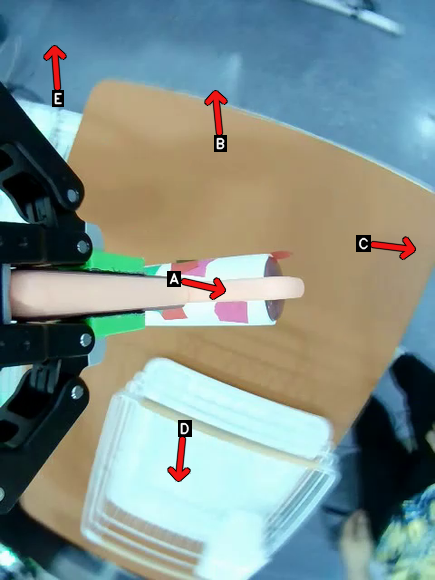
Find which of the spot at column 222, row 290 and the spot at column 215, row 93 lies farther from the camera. spot at column 215, row 93
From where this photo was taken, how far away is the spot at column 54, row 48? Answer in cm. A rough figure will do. 124
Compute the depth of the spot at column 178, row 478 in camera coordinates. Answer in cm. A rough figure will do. 58
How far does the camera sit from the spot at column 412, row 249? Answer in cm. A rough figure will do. 41
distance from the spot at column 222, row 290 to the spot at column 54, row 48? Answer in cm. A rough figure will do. 186
